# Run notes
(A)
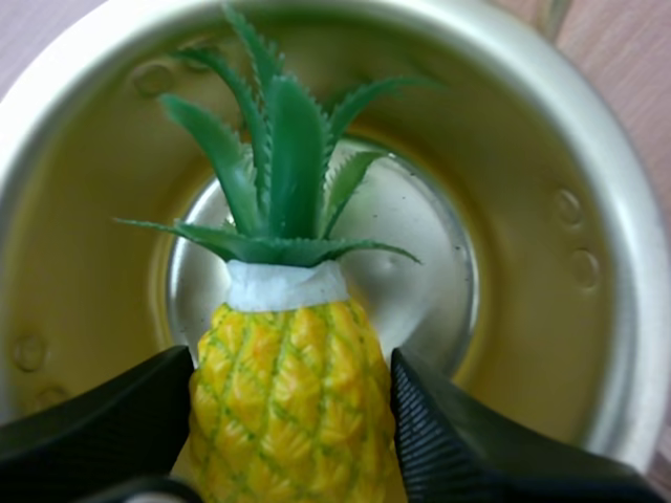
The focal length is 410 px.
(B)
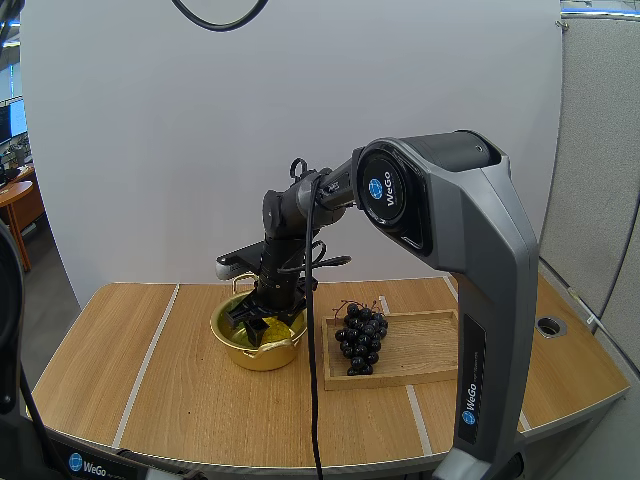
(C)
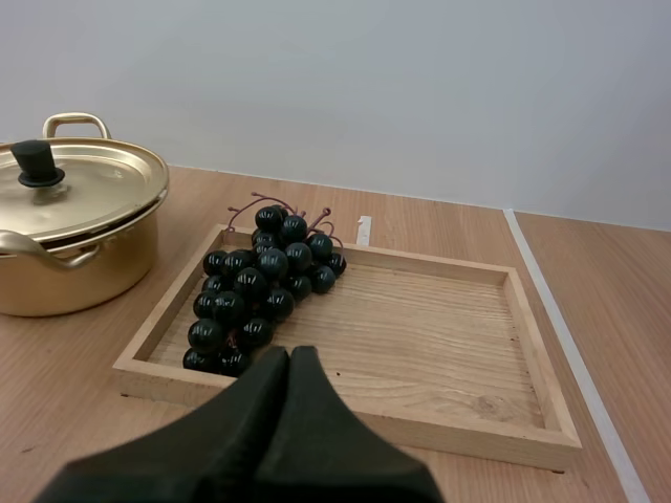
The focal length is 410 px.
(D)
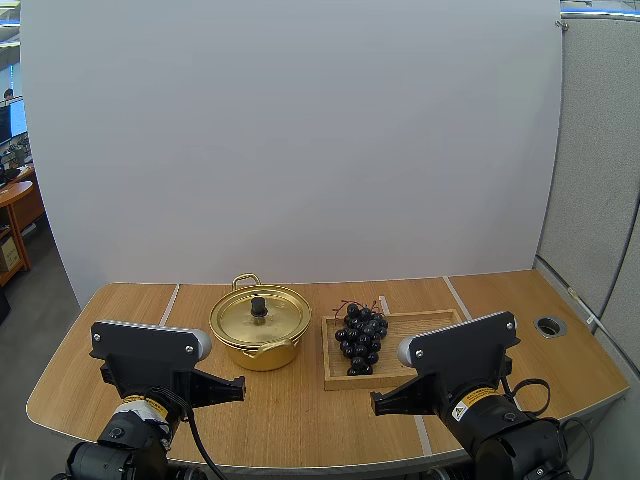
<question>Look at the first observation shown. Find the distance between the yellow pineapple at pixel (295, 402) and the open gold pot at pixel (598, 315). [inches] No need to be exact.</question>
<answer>3</answer>
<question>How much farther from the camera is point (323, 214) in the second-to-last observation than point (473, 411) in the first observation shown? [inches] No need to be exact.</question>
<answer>14</answer>
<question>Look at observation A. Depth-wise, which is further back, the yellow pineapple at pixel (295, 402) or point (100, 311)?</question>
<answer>point (100, 311)</answer>
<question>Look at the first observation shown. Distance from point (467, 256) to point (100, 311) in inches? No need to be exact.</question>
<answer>5</answer>
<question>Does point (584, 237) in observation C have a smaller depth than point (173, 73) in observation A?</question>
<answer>No.</answer>
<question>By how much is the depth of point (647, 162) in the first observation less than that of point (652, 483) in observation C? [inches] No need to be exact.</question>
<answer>3</answer>
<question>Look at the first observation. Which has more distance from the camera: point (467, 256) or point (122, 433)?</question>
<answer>point (467, 256)</answer>
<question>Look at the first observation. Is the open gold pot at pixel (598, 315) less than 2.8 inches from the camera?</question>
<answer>No.</answer>
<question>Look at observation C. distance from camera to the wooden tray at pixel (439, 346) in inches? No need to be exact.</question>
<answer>11</answer>
